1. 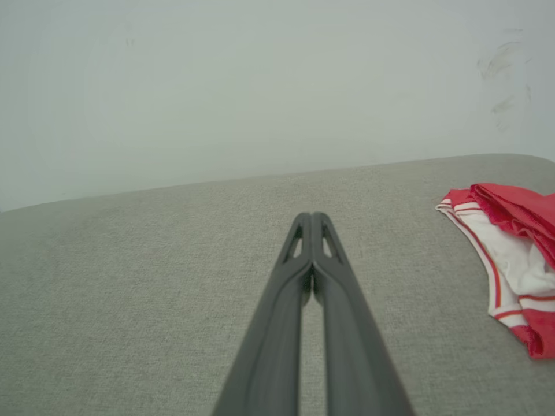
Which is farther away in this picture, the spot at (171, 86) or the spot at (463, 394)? The spot at (171, 86)
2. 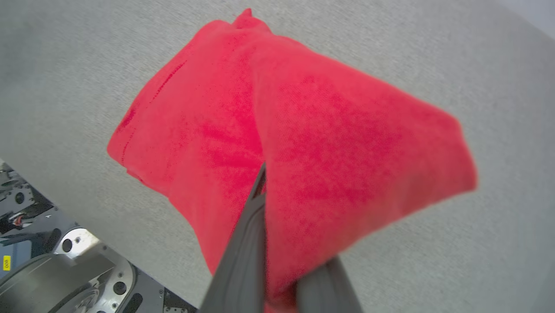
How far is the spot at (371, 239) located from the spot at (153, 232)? 22.6cm
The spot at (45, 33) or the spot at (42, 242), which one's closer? The spot at (45, 33)
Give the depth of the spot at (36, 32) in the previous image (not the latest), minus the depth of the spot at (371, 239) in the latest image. 42.0cm
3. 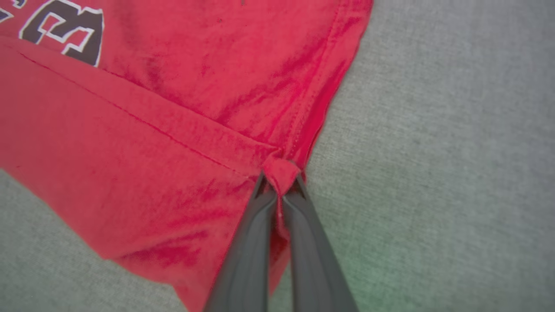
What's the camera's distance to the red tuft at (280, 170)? 9.2cm
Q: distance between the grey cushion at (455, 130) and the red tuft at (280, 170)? 9.1cm
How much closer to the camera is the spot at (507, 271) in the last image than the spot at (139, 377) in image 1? 12.4cm
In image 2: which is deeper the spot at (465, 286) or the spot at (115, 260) The spot at (115, 260)
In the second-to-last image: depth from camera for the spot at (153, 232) 22.2cm
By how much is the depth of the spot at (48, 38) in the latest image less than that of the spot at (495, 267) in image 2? 8.5cm
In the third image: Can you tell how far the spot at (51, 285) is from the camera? 10.0cm
